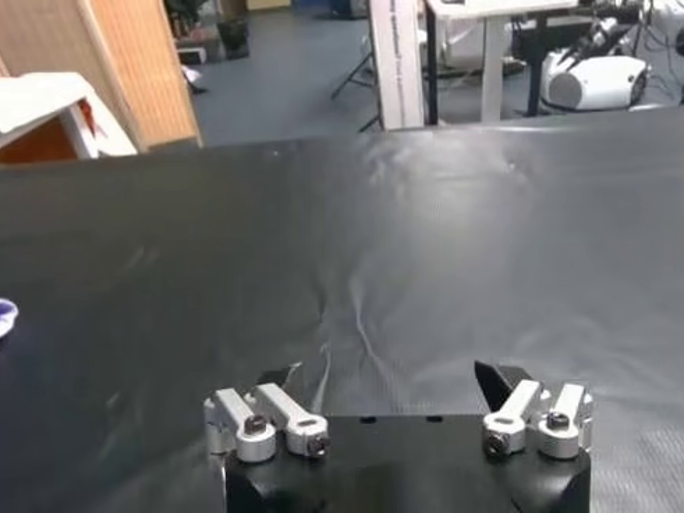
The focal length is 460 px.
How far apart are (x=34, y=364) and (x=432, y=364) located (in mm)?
286

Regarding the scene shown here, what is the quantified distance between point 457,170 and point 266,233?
0.699ft

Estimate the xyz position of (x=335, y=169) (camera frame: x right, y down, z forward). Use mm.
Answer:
(-7, -100, 530)

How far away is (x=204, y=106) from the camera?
352.5cm

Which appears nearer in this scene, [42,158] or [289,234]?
[289,234]

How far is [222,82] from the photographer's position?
4023mm

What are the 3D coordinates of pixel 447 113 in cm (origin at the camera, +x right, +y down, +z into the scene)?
(65.2, -87.4, 278.5)

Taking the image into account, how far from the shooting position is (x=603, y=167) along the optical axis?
1.483 ft

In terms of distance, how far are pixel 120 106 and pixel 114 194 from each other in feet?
6.154

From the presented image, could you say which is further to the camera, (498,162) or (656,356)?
(498,162)

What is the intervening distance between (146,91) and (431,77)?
1.488m

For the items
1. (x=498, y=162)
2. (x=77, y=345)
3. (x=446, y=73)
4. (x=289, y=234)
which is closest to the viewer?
(x=77, y=345)

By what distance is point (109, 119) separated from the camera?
50.39 inches

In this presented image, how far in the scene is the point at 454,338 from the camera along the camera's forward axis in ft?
0.988

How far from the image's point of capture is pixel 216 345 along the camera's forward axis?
12.95 inches

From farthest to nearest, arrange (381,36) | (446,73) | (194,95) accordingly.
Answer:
(194,95)
(446,73)
(381,36)

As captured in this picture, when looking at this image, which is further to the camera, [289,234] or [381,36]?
[381,36]

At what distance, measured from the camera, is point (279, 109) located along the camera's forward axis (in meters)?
3.250

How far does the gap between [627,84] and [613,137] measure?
238.2 centimetres

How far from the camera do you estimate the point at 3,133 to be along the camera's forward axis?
37.97 inches

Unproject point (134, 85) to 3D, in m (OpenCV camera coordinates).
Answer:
(-1.071, -0.882, 2.440)

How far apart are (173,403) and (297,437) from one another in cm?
17.9

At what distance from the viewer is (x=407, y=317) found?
1.062ft
